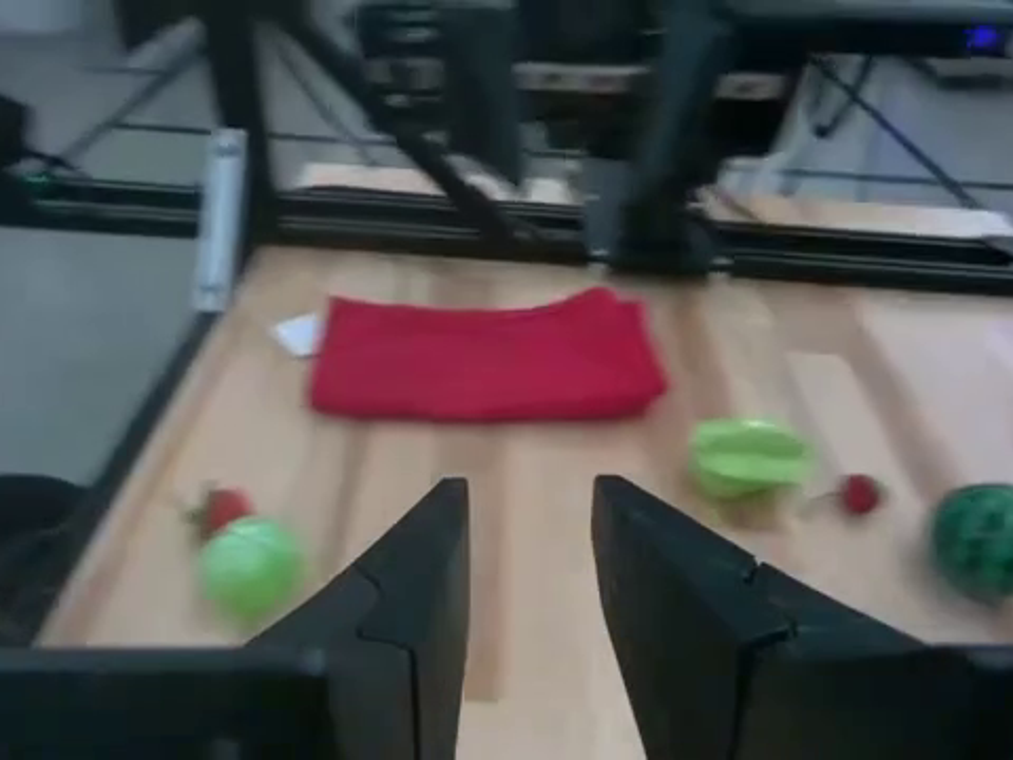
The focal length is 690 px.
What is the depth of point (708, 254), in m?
0.611
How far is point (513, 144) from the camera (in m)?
0.256
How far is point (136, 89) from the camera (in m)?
3.157
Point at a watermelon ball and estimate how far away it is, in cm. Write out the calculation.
Position in the image: (997, 530)
Opposite edges: (998, 484), (998, 600)
Size in the image = 600 - 484 = 116 px
Real size ≈ 6.1 cm
Distance from the camera = focal length × real size / size in the image = 690 × 6.1 / 116 = 36.3 cm
